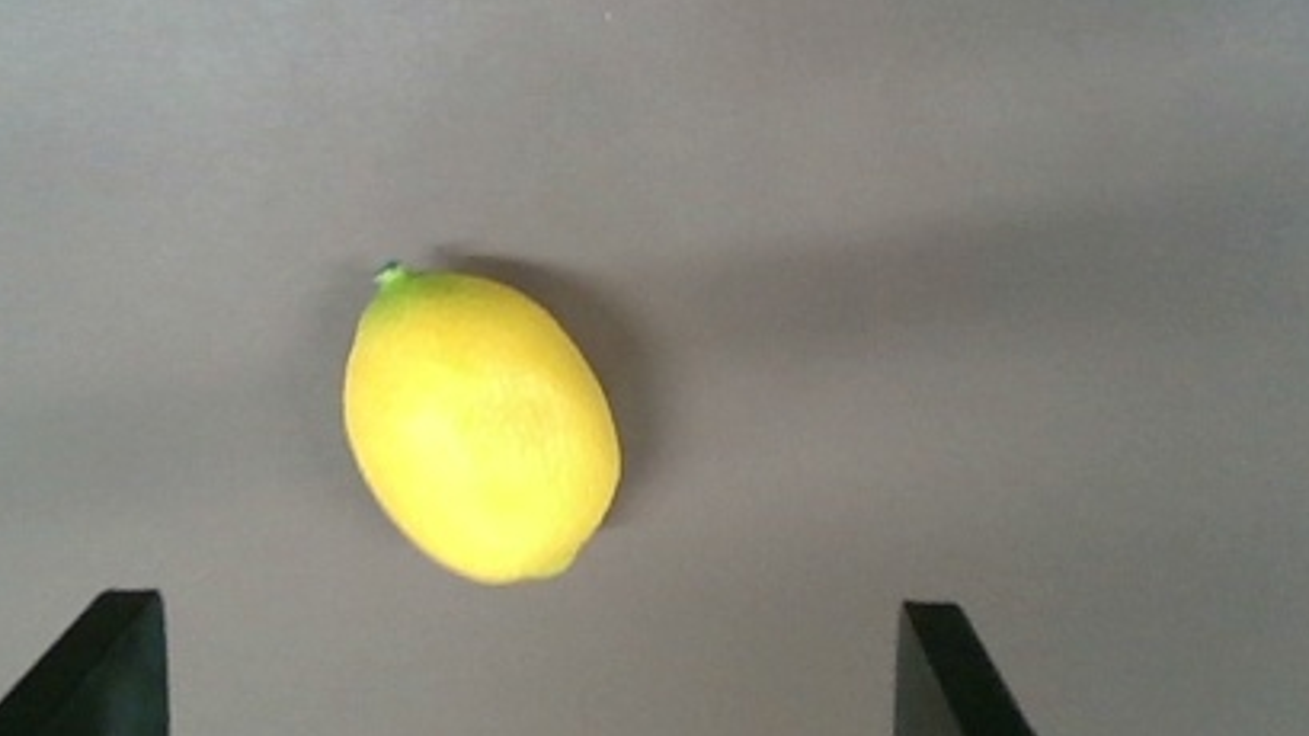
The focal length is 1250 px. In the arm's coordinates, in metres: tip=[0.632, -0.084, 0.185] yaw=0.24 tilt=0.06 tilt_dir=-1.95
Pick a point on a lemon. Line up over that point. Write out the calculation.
Lemon: at (478, 411)
Spot straight below the gripper: (595, 336)
Gap right in the image ≈ -0.026 m
Gap up in the image ≈ -0.008 m
Image right, in the arm's axes = (cos(yaw), sin(yaw)) = (cos(0.24), sin(0.24)) = (0.971, 0.238)
Image up, in the arm's axes = (-sin(yaw), cos(yaw)) = (-0.238, 0.971)
Move = gap right × image right + gap up × image up = -0.026 × (0.971, 0.238) + (-0.008) × (-0.238, 0.971) = (-0.023, -0.014) m
Target = tip + move = (0.632, -0.084) + (-0.023, -0.014) = (0.609, -0.098) m
Length of the move = √((-0.023)² + (-0.014)²) = 0.027 m
Lined up to begin with (within 0.02 m)? 0.027 ≥ 0.02, so no
